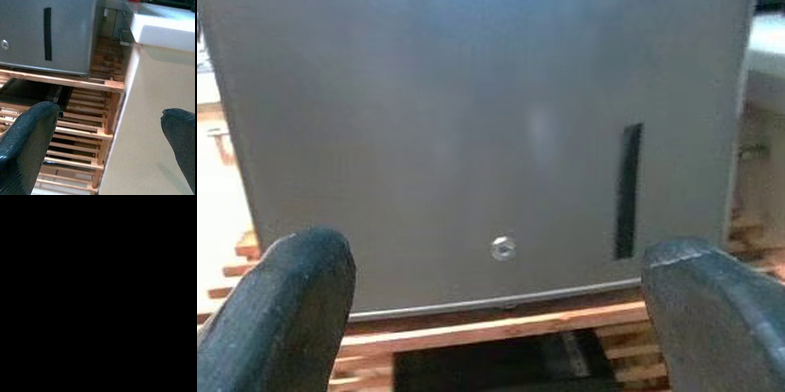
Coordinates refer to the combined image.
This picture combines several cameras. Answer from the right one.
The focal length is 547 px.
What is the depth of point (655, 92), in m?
0.41
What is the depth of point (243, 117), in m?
0.40
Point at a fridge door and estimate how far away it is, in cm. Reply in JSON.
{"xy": [465, 76], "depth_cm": 39.6}
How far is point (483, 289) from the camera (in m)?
0.47
